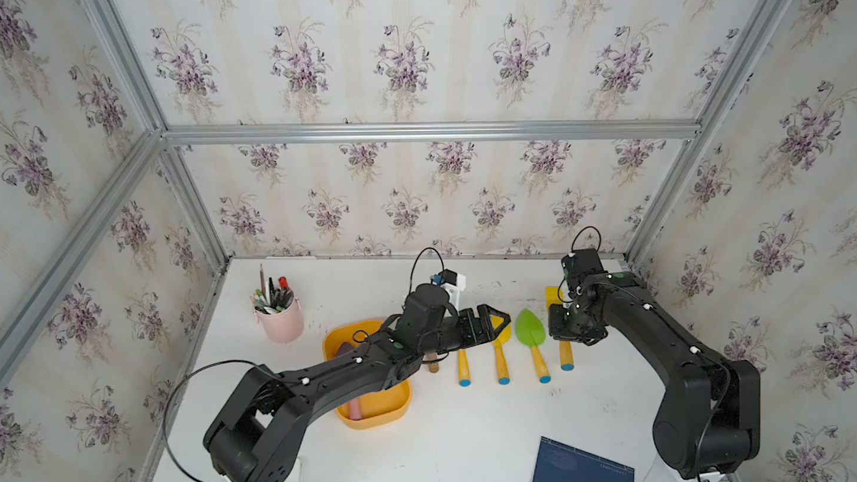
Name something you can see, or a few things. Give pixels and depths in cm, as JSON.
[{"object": "pink pen cup", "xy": [276, 308], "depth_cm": 95.6}]
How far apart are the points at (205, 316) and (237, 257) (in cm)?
19.8
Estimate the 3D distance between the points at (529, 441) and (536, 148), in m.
0.67
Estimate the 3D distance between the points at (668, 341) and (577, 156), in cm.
65.3
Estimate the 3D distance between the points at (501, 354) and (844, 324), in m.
0.59
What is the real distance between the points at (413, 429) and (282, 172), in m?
0.69
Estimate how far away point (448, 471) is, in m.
0.85
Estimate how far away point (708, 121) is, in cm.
93.9
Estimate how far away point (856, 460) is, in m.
0.69
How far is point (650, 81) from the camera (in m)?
0.91
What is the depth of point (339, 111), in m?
0.96
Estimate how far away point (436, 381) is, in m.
0.97
